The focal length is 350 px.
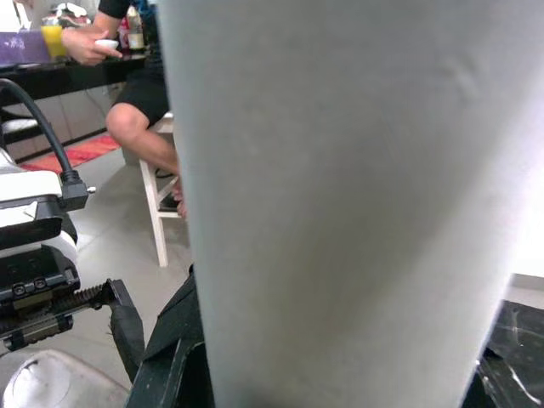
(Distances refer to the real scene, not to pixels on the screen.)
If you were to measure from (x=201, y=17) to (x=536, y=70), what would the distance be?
0.038 m

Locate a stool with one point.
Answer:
[154, 201]

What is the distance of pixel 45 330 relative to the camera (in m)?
0.202

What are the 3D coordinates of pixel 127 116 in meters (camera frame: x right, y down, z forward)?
(-0.440, -0.264, 1.051)

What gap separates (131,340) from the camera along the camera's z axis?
0.644 ft

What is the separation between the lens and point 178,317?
0.234 ft

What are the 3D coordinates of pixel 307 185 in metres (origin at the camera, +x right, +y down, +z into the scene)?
(0.005, -0.002, 0.043)

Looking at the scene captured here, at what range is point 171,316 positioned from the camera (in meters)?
0.073

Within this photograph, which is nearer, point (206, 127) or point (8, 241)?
point (206, 127)

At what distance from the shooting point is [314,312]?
0.166 feet

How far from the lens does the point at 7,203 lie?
0.165 metres

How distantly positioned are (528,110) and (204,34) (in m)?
0.039

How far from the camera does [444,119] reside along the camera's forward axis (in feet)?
0.126

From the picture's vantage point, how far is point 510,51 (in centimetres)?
3.6

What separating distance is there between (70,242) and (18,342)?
61 millimetres

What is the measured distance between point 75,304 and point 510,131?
0.783 feet

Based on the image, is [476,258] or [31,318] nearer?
[476,258]
